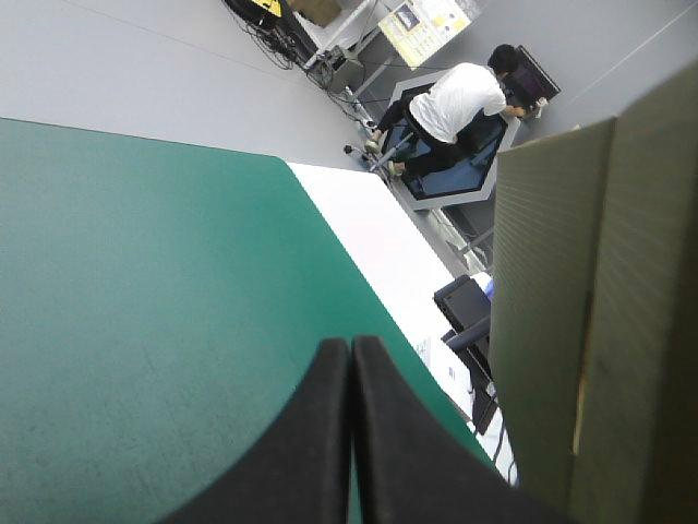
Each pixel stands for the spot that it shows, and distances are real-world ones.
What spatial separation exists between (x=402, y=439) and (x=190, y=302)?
53.9 centimetres

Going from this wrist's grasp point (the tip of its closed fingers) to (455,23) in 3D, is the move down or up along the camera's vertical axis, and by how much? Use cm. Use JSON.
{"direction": "up", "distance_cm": 130.8}

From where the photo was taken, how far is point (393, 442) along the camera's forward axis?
0.076m

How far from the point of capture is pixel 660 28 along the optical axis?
116.07 inches

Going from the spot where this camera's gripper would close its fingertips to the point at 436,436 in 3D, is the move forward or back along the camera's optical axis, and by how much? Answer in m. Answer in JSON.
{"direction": "back", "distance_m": 0.042}

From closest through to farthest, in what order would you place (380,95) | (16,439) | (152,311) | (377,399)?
(377,399) < (16,439) < (152,311) < (380,95)

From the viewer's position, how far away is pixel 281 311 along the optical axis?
693 millimetres

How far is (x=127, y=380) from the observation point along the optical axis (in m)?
0.469

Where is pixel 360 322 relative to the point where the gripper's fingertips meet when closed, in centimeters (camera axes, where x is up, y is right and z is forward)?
(-10.2, 2.2, 69.9)

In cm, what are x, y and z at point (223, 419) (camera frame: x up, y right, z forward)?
(-17.6, -11.6, 51.6)

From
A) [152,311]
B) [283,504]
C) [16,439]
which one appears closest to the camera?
[283,504]

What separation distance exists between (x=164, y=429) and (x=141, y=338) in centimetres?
8.9

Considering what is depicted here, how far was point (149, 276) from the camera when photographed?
566mm

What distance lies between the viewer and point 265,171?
90.9 cm

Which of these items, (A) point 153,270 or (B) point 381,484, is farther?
(A) point 153,270

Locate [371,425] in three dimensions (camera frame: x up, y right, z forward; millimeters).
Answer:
(-29, 4, 83)

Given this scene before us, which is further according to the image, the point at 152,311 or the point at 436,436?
the point at 152,311

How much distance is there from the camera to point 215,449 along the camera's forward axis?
19.28 inches

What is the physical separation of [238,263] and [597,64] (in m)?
3.039

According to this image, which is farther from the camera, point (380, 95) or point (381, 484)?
point (380, 95)

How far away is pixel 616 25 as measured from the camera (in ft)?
9.946

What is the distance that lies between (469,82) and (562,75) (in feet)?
2.110

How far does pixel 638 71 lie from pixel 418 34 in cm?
126.4

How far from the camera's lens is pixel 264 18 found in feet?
11.805

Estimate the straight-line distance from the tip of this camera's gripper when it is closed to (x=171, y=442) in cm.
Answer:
40.0

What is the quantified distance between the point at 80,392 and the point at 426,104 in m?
2.848

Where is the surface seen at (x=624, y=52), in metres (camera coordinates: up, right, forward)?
(1.014, 1.554, 3.030)
